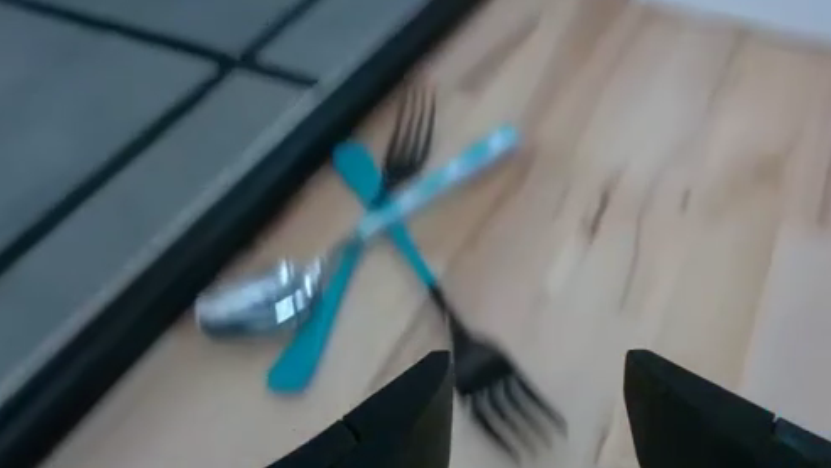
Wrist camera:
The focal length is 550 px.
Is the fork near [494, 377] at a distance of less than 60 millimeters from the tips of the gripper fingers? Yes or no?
No
